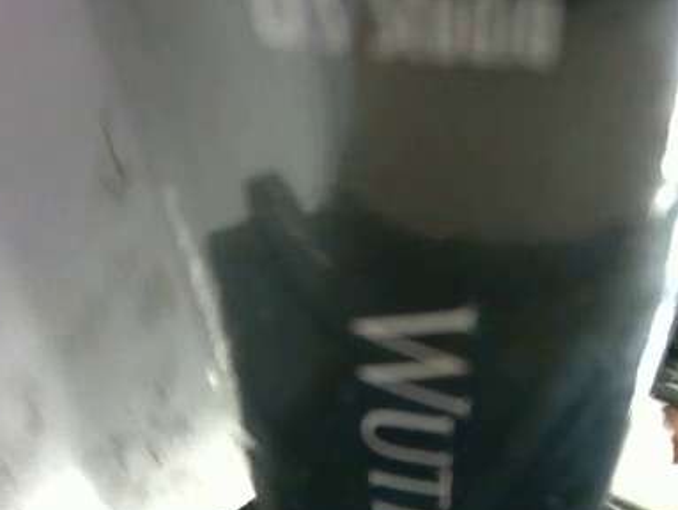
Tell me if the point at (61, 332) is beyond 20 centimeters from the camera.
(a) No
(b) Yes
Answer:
a
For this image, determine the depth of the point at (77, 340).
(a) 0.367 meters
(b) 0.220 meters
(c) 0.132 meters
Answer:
c
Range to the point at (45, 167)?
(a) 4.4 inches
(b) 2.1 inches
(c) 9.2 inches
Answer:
a
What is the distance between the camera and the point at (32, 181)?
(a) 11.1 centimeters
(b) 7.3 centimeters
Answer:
a
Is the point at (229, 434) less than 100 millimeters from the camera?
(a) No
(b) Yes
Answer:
a
